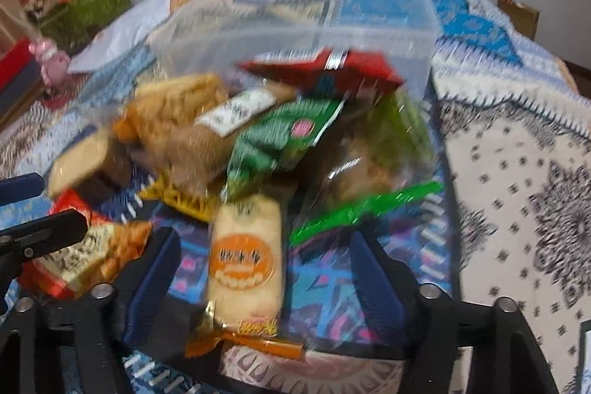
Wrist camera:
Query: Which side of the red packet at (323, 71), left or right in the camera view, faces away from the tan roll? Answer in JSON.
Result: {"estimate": "right"}
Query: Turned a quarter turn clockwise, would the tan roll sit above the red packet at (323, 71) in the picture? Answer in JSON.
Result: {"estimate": "yes"}
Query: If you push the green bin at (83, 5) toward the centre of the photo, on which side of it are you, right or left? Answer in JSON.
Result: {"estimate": "left"}
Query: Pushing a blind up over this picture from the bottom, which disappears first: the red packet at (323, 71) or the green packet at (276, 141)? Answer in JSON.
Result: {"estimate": "the green packet"}
